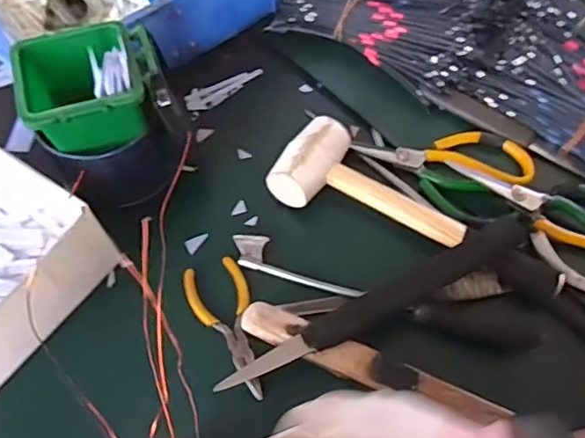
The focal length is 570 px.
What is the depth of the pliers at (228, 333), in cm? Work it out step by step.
Edge pixels: (222, 263), (262, 398)
True span across the view ≈ 11.3 cm
Apparent span = √((262 - 222)² + (398 - 263)²) = 141 px
Distance from the camera = focal length · true span / apparent span = 570 · 11.3 / 141 = 45.7 cm
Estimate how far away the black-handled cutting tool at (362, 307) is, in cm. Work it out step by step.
Edge pixels: (215, 391), (530, 218)
True span across the view ≈ 28.4 cm
Apparent span = √((530 - 215)² + (391 - 218)²) = 359 px
Distance from the camera = focal length · true span / apparent span = 570 · 28.4 / 359 = 45.1 cm
